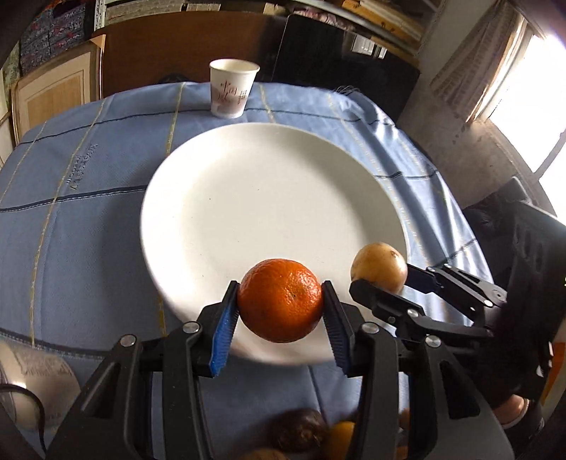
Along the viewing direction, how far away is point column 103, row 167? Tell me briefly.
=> Roughly 19.3 cm.
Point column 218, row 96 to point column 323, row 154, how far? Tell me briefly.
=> Roughly 17.4 cm in a straight line.
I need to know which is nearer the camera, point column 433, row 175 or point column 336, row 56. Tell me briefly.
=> Point column 433, row 175 is closer.
